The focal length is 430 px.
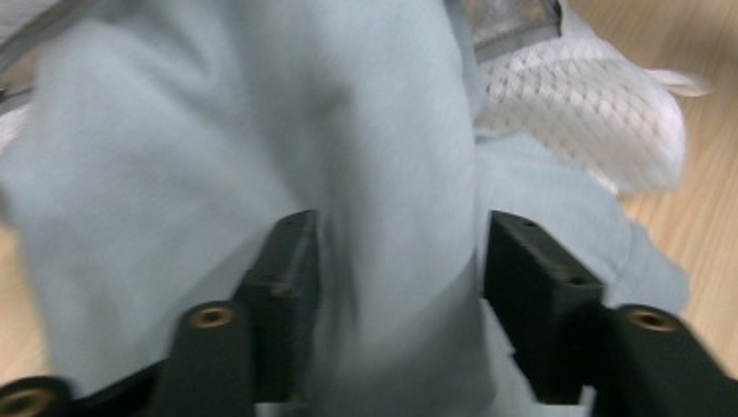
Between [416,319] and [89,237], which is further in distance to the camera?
[89,237]

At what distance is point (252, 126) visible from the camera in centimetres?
10.2

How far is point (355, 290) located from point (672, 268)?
15.4cm

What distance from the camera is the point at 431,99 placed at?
3.67 inches

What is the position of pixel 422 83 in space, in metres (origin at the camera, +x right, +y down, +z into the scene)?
(0.011, -0.027, 0.093)

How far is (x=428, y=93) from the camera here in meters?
0.093

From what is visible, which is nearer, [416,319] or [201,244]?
[416,319]

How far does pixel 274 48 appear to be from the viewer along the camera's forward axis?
9.8cm

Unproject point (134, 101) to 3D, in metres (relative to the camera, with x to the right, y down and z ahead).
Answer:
(-0.057, -0.026, 0.103)

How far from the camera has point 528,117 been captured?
0.526ft

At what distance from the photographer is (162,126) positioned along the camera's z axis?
104 mm

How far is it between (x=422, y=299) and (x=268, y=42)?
0.220 ft

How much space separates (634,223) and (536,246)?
121mm

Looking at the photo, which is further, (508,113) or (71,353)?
(508,113)

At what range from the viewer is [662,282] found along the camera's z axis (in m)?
0.167

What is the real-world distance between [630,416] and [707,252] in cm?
17.2

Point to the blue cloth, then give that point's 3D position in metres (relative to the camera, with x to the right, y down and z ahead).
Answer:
[246,130], at (-0.029, -0.019, 0.102)

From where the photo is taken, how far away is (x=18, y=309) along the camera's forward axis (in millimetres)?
121
